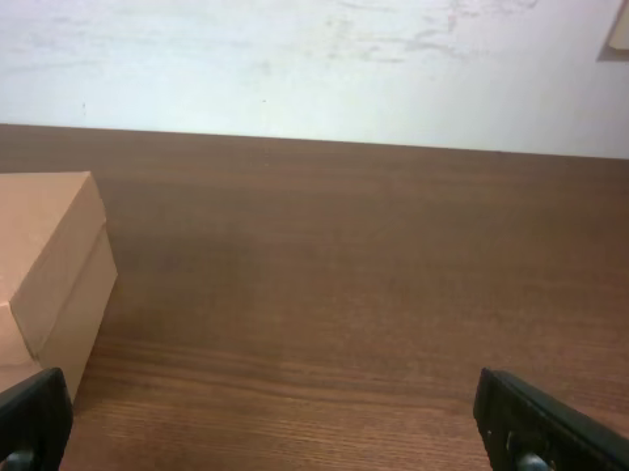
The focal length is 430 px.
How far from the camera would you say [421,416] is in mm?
271

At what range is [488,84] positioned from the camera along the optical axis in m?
0.572

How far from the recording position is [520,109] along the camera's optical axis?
0.591 m

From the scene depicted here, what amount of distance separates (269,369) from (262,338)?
28 millimetres

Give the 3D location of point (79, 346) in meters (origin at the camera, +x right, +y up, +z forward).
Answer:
(-0.154, -0.073, 0.265)

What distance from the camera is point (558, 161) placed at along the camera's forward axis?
0.609m

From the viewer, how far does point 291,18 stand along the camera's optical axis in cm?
52.6

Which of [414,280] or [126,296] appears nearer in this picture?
[126,296]

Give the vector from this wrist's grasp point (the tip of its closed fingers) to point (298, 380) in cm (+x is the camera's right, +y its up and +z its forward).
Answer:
(-0.3, -6.2, 18.9)

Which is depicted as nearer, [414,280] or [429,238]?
[414,280]

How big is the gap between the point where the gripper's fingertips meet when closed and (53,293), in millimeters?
192

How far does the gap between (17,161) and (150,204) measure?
219mm

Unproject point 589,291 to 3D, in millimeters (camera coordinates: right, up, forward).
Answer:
(234, -48, 385)

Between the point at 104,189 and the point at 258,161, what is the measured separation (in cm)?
19.2

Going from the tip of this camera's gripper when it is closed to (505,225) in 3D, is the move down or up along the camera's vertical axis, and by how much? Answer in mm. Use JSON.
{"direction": "up", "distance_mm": 45}

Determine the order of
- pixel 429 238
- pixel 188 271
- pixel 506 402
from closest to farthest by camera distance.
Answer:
pixel 506 402, pixel 188 271, pixel 429 238

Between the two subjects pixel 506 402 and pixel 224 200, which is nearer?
pixel 506 402

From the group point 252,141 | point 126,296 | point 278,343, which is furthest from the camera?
point 252,141

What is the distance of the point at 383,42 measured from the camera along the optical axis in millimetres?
543

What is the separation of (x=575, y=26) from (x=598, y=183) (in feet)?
0.629

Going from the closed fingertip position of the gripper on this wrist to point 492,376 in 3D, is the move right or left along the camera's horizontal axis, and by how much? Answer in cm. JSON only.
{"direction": "right", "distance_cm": 4.7}

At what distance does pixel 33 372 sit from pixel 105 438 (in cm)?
6.1

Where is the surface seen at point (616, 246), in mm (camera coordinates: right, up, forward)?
(297, -11, 445)

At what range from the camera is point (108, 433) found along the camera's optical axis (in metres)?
0.240

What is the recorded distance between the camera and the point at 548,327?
1.131 feet

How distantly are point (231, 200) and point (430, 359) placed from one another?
0.870 feet

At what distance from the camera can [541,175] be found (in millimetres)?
567
